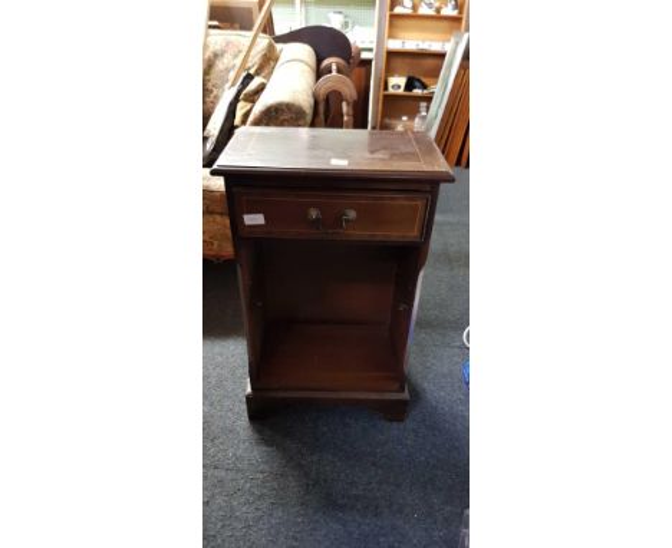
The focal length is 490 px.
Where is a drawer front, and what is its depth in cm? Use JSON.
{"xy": [330, 214], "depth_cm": 99.2}
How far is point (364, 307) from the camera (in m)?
1.404
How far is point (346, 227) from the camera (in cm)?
100.6
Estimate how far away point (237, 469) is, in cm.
118.0
